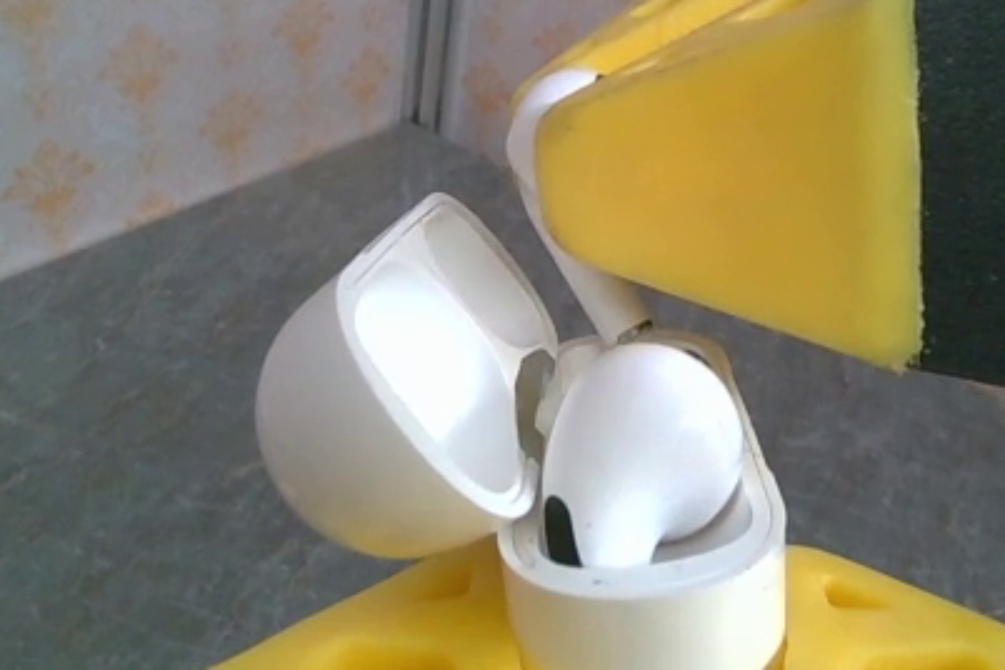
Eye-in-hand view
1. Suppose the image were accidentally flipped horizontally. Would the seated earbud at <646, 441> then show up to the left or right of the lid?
left
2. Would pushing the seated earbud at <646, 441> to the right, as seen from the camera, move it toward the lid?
no
